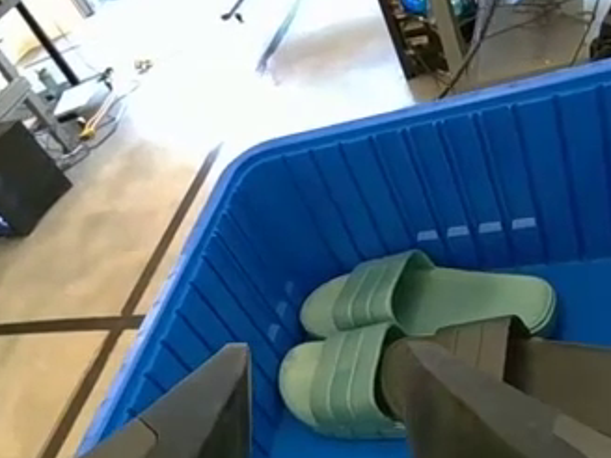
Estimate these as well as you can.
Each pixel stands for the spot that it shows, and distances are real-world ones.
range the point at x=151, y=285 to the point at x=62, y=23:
4.01 meters
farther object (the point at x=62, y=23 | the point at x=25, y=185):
The point at x=62, y=23
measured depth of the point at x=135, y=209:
3.10 meters
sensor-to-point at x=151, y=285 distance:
2.54 meters
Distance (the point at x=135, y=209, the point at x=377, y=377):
2.76 meters
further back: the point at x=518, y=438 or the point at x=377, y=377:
The point at x=377, y=377
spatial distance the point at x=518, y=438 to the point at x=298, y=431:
0.55 meters
